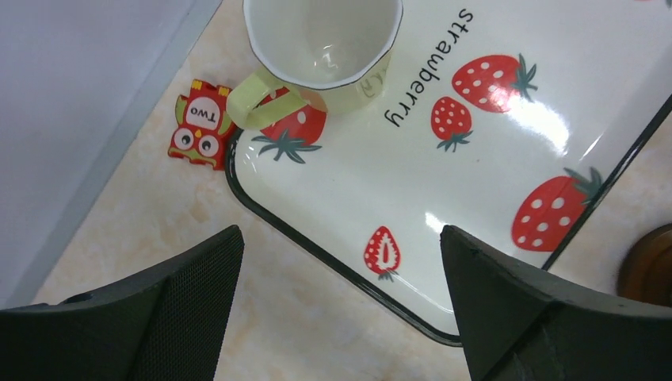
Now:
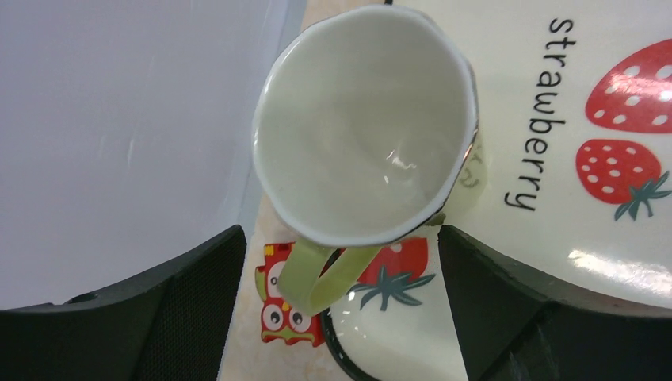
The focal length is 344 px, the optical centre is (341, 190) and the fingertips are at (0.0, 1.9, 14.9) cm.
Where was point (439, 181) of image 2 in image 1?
[351, 74]
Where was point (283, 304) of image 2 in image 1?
[196, 131]
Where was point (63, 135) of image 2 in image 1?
out of view
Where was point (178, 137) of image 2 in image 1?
out of view
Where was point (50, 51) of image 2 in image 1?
out of view
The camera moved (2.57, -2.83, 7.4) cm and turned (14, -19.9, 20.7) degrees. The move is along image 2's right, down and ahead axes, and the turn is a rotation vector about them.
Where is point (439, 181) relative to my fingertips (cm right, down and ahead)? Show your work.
In image 1: (351, 74)
Lens distortion: small
Without the rotation = (351, 74) rotated by (-14, 19.9, -20.7) degrees = (443, 140)
Shift in y = 140 - 181 = -41 px
Pixels from centre = 140 - 190 = -50 px
Depth = (focal length * move down - pixels from centre * move ahead) / shift = (344 * (-2.83) - (-50) * 7.4) / (-41) = (-973.52 - (-370)) / (-41) = -603.52 / (-41) = 14.7 cm
Right of the camera = (x - centre x) * depth / focal length = (439 - 341) * 14.7 / 344 = 4.2 cm
Down from the camera = (y - centre y) * depth / focal length = (181 - 190) * 14.7 / 344 = -0.4 cm
Offset = (right, down, depth) - fingertips = (4.2, -0.4, 14.7) - (0.0, 1.9, 14.9) = (4.2, -2.3, -0.2) cm
Between the fingers? no
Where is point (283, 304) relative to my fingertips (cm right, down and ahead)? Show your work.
In image 1: (196, 131)
Lens distortion: small
Without the rotation = (196, 131) rotated by (-14, 19.9, -20.7) degrees = (325, 246)
Shift in y = 246 - 304 = -58 px
Pixels from centre = 246 - 190 = 56 px
Depth = (focal length * move down - pixels from centre * move ahead) / shift = (344 * (-2.83) - 56 * 7.4) / (-58) = (-973.52 - 414.4) / (-58) = -1387.92 / (-58) = 23.9 cm
Right of the camera = (x - centre x) * depth / focal length = (283 - 341) * 23.9 / 344 = -4.0 cm
Down from the camera = (y - centre y) * depth / focal length = (304 - 190) * 23.9 / 344 = 7.9 cm
Offset = (right, down, depth) - fingertips = (-4.0, 7.9, 23.9) - (0.0, 1.9, 14.9) = (-4.0, 6.0, 9.0) cm
Between the fingers? no
